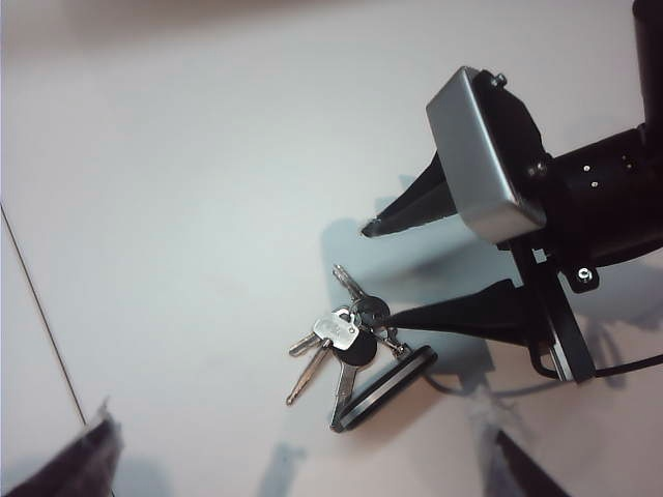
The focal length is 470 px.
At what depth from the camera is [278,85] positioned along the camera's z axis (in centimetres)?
40.6

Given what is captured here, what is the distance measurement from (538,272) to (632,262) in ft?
0.667

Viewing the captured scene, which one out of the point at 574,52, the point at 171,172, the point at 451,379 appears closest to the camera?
the point at 451,379

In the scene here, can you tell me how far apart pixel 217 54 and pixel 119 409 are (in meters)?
0.300

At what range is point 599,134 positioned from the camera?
450 millimetres

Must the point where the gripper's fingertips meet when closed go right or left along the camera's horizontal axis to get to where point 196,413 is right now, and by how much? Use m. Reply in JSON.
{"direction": "left", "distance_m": 0.071}

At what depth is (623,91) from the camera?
494 mm

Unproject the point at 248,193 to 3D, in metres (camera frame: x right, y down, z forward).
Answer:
(-0.067, -0.042, 0.344)

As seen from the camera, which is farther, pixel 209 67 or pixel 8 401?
pixel 209 67

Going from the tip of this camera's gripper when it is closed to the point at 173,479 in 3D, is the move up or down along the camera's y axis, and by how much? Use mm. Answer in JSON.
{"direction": "down", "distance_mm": 81}

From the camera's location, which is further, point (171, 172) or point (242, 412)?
point (171, 172)

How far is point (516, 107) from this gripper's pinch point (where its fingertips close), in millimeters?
153

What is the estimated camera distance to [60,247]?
0.297 m

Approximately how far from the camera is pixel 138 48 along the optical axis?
0.397 metres

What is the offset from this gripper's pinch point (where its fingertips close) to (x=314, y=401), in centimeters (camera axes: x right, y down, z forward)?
(-0.6, 5.1, 18.3)

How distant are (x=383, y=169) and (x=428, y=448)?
0.210 m

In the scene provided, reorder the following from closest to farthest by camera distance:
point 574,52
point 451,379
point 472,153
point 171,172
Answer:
point 472,153 → point 451,379 → point 171,172 → point 574,52

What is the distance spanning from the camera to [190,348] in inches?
11.03

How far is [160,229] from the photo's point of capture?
1.036 feet

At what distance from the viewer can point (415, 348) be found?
306 millimetres

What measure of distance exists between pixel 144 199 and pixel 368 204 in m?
0.160

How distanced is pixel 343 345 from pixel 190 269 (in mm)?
111

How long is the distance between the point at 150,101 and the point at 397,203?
22.4 cm

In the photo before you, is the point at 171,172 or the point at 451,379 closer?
the point at 451,379

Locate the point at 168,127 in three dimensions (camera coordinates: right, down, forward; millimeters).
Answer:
(-131, -93, 361)

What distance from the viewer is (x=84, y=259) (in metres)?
0.296

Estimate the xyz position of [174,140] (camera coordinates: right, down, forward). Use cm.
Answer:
(-12.5, -8.3, 35.6)
